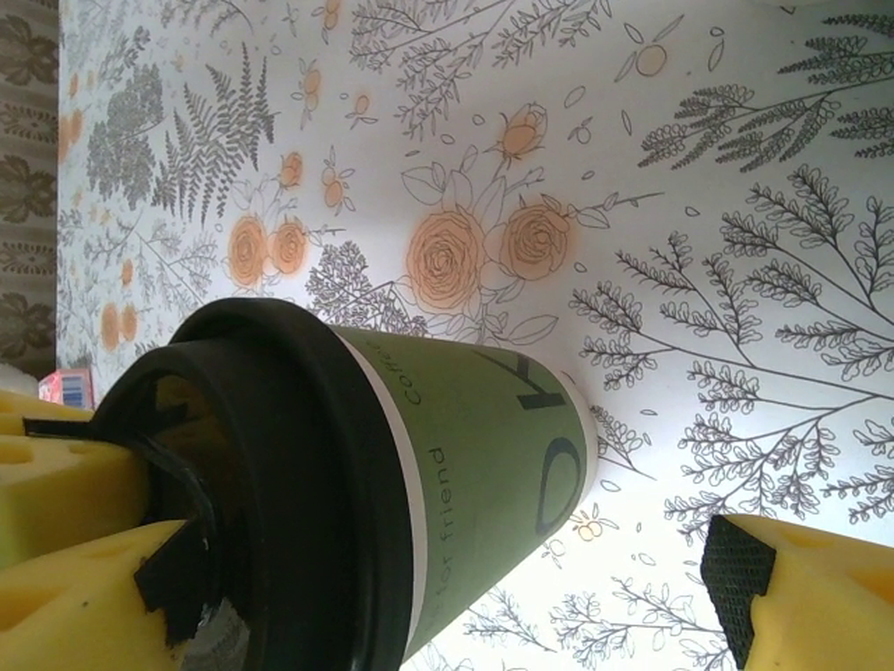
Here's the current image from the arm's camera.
Input: How far must you still advance to be level with the black lid?
Output: 0.8 cm
Input: If the gripper were to line up with the black lid, would it shift left or right?
Output: left
Input: Find how much the black lid is above or below the end effector axis, per the wrist camera.
Output: 2.4 cm up
